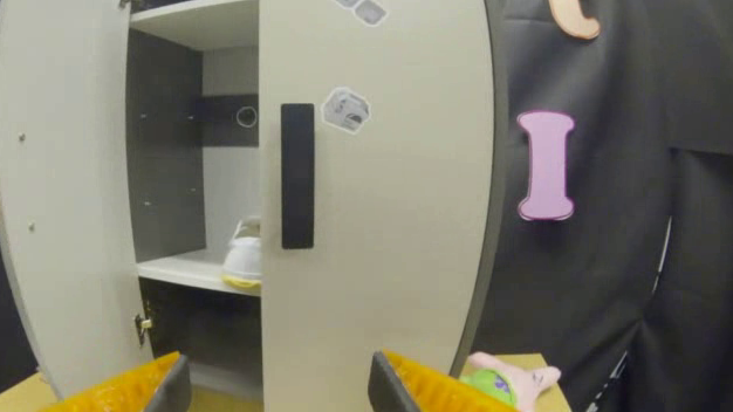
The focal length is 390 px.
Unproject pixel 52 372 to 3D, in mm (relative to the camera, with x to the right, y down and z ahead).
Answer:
(-351, 227, 280)

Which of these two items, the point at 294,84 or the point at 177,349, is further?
the point at 177,349

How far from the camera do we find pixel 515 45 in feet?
2.973

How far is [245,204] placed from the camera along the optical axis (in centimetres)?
73.3

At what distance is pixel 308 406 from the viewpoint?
426mm

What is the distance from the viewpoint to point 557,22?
2.833 feet

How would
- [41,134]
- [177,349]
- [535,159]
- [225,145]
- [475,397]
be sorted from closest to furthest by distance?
[475,397] < [41,134] < [177,349] < [225,145] < [535,159]

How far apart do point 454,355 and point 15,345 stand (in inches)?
45.42

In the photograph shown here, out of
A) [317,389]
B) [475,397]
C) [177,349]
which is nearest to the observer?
[475,397]

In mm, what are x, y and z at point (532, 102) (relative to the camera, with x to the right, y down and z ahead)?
(467, -312, 924)

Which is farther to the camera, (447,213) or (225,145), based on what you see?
(225,145)

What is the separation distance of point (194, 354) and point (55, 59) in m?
0.576

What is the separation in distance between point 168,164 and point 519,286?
96.4cm

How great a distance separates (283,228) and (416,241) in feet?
0.486

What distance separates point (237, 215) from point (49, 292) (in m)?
0.457

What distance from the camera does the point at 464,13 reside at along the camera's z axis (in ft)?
1.216

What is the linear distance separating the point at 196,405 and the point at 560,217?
3.344ft

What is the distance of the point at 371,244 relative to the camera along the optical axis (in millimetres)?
402

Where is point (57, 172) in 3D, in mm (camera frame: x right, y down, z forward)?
(-342, -47, 317)

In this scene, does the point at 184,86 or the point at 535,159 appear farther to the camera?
the point at 535,159

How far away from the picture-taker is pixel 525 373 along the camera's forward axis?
69.4cm

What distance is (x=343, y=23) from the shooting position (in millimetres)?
352

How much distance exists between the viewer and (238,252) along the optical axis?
0.474m
